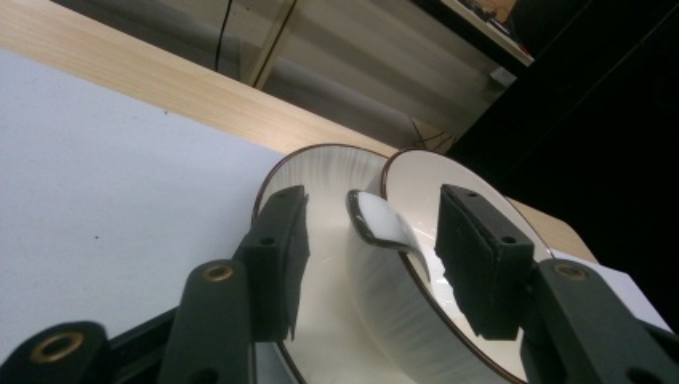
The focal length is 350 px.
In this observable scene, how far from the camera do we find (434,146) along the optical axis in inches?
81.04

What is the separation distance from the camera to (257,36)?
4.264ft

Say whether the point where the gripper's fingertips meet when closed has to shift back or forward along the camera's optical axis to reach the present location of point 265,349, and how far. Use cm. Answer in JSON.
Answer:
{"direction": "forward", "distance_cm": 3.1}

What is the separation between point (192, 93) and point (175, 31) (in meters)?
1.233

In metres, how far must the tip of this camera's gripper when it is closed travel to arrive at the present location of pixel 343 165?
0.112

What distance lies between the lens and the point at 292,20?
127.7 cm

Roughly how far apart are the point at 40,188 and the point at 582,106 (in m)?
1.402

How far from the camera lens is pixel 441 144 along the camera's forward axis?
6.591ft

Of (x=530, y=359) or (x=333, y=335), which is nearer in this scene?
(x=530, y=359)

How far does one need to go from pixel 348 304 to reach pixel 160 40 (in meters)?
1.369

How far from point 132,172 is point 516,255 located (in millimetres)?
165

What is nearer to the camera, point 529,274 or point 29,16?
point 529,274

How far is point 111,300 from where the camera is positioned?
0.125 m

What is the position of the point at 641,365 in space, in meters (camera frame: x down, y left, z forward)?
(0.023, -0.040, 0.046)

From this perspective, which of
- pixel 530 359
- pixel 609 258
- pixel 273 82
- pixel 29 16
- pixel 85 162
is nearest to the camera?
pixel 530 359

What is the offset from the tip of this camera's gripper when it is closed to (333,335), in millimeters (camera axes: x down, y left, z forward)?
(59, 12, 47)

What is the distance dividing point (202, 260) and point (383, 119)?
1.891 m

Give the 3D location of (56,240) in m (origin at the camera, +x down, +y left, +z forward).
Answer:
(0.018, 0.105, 0.128)

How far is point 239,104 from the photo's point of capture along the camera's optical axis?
28.0cm

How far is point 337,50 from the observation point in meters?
1.389

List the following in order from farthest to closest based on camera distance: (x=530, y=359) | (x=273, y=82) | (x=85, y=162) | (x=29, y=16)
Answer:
(x=273, y=82) → (x=29, y=16) → (x=85, y=162) → (x=530, y=359)

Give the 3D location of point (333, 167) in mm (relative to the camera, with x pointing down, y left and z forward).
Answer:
(-16, 4, 217)

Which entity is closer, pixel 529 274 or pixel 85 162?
pixel 529 274

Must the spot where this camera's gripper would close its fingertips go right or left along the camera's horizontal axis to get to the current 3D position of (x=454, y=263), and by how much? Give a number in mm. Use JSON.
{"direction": "right", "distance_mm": 21}

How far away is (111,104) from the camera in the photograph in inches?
7.11

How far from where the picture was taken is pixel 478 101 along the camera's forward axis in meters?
1.670
